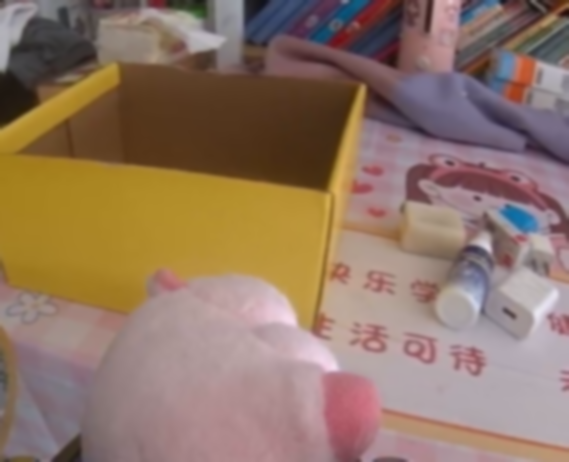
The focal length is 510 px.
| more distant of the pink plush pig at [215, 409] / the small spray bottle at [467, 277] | The small spray bottle |
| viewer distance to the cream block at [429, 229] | 42.6 cm |
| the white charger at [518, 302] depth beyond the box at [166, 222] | 6.1 cm |
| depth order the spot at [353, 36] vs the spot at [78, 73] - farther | The spot at [353, 36] |
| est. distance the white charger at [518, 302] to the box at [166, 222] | 25.5 cm |
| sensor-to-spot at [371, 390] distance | 10.0 cm |
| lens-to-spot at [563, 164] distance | 66.5 cm |
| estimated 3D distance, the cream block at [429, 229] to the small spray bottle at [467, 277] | 7.5 cm |
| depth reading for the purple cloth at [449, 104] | 64.6 cm |
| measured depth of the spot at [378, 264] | 41.8 cm |
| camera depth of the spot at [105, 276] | 32.8 cm |
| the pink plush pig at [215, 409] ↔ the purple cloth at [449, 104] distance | 63.3 cm |
